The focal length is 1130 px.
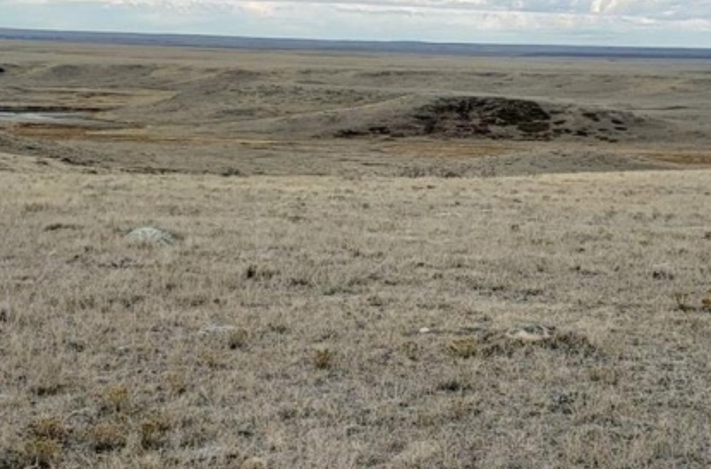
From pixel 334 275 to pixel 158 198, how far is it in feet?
35.4

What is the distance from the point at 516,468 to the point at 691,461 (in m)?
1.33

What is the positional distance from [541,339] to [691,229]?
10787 millimetres

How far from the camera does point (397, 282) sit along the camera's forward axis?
15.2 meters

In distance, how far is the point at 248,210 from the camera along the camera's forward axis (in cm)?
2370

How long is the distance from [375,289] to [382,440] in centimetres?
609

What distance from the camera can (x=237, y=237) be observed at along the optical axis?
18.9 meters

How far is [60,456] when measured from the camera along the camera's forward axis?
323 inches

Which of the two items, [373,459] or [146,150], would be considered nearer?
[373,459]

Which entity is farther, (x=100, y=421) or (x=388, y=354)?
(x=388, y=354)

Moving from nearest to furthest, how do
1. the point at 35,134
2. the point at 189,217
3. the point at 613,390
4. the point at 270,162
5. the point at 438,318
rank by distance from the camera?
the point at 613,390 < the point at 438,318 < the point at 189,217 < the point at 270,162 < the point at 35,134

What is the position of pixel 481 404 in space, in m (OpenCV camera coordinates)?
(1.07, 1.44, 9.58)

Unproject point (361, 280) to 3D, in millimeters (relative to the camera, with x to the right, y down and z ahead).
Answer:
(89, 622, 15242)

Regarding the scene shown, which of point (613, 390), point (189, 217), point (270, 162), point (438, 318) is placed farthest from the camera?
point (270, 162)

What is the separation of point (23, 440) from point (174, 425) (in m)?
1.10

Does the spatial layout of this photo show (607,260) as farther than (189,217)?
No

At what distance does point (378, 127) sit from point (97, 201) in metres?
55.4

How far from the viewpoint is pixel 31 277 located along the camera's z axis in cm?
1489

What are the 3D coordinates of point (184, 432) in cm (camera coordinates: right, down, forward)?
(-128, 149, 873)

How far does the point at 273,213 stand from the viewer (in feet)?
75.7

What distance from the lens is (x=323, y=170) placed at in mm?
50133

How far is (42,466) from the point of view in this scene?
26.5 feet

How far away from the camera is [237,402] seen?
31.5ft
